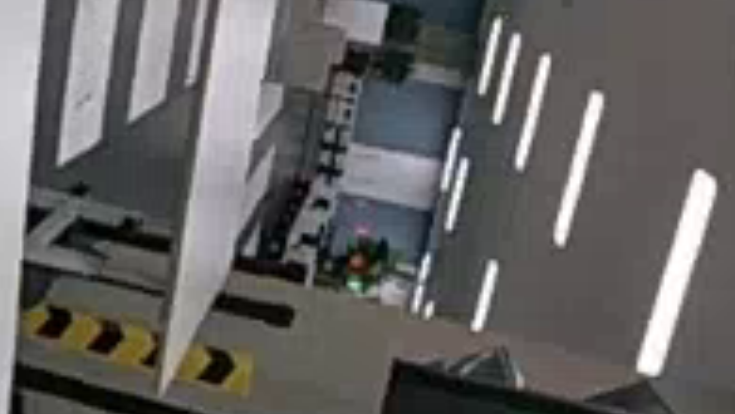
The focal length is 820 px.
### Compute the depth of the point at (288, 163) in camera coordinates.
1194.3 cm or so.

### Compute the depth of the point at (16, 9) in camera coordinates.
53.0 cm or so.

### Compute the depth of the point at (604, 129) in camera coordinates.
644.0 cm or so.

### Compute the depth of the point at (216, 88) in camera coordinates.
133.2 cm or so.

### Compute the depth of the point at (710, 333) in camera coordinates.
411.0 cm or so.

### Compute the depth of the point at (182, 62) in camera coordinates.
399.0 cm or so.

